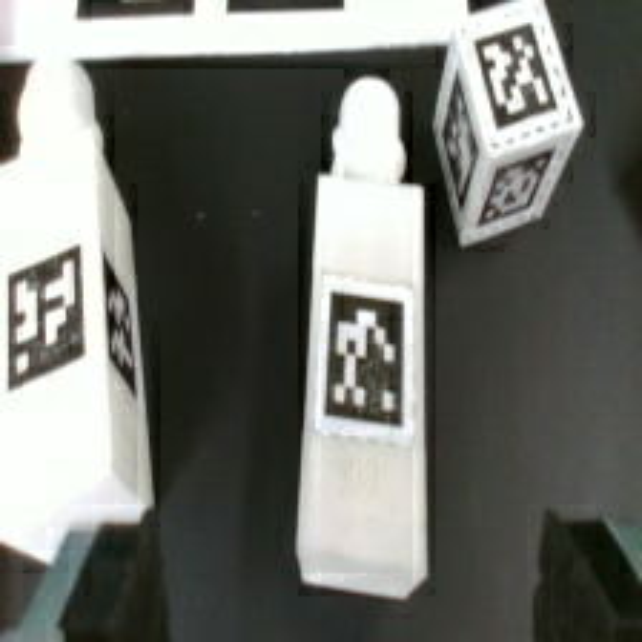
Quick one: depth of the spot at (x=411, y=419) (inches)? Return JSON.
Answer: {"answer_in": 4.5}
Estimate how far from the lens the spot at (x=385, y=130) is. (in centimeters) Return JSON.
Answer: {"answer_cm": 14.1}
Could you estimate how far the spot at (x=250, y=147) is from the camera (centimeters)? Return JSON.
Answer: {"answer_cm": 17.0}
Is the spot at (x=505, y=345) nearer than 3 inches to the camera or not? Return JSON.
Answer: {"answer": false}
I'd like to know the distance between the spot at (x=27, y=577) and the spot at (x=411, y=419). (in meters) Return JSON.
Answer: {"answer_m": 0.115}
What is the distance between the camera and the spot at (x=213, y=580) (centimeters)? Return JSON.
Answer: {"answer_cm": 13.3}
